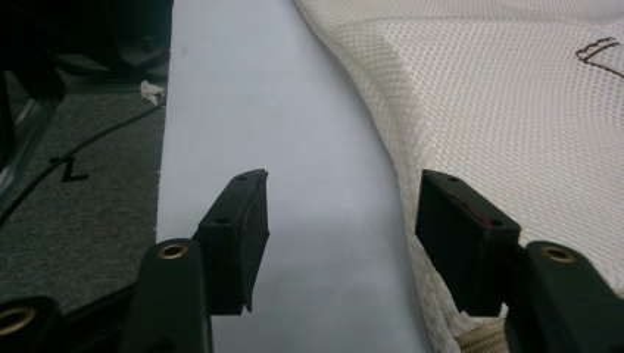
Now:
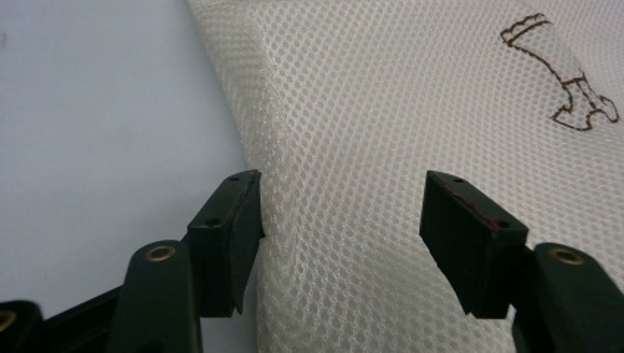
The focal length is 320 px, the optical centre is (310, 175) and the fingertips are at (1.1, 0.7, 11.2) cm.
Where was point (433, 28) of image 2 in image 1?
[519, 45]
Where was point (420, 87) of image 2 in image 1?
[511, 90]
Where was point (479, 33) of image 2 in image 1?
[557, 51]
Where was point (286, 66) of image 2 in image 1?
[414, 69]
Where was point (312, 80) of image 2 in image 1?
[434, 80]
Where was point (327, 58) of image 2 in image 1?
[441, 64]
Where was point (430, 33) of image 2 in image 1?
[516, 48]
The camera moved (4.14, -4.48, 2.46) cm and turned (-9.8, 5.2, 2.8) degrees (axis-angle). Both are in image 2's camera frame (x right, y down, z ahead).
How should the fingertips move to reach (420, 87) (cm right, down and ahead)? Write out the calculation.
In image 1: (511, 90)
Lens distortion: small
With the camera's turn undone = (511, 90) rotated by (9.8, -5.2, -2.8) degrees = (478, 25)
Parallax in y = 25 - 87 = -62 px
Pixels from centre = 25 - 175 = -150 px
Depth = (focal length * move down - pixels from centre * move ahead) / parallax = (320 * (-4.48) - (-150) * 2.46) / (-62) = (-1433.6 - (-369)) / (-62) = -1064.6 / (-62) = 17.2 cm
Right of the camera = (x - centre x) * depth / focal length = (420 - 310) * 17.2 / 320 = 5.9 cm
Down from the camera = (y - centre y) * depth / focal length = (87 - 175) * 17.2 / 320 = -4.7 cm
From the fingertips = (right, down, depth) - fingertips = (5.9, -4.7, 17.2) - (1.1, 0.7, 11.2) = (4.8, -5.4, 6.0) cm
Between the fingers? no
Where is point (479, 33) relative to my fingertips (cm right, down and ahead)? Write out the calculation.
In image 1: (557, 51)
Lens distortion: small
With the camera's turn undone = (557, 51) rotated by (9.8, -5.2, -2.8) degrees = (525, -18)
Parallax in y = -18 - 33 = -51 px
Pixels from centre = -18 - 175 = -193 px
Depth = (focal length * move down - pixels from centre * move ahead) / parallax = (320 * (-4.48) - (-193) * 2.46) / (-51) = (-1433.6 - (-474.78)) / (-51) = -958.82 / (-51) = 18.8 cm
Right of the camera: about 10.1 cm
Down from the camera: about -8.5 cm
From the fingertips = (right, down, depth) - fingertips = (10.1, -8.5, 18.8) - (1.1, 0.7, 11.2) = (9.0, -9.2, 7.6) cm
Between the fingers? no
